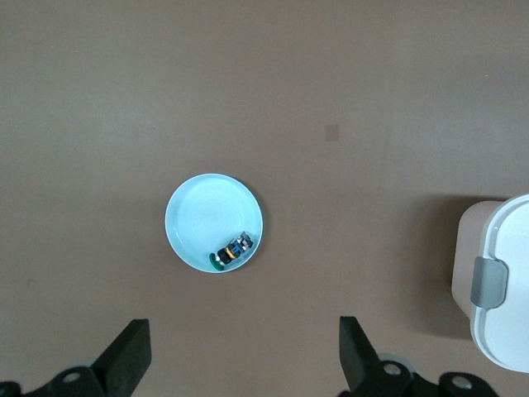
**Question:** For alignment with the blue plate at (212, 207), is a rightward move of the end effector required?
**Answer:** Nope.

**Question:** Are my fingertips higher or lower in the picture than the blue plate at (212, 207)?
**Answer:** Lower.

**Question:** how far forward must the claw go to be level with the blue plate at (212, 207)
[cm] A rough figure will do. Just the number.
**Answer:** 44

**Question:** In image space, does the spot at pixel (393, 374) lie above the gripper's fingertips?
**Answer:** Nope.

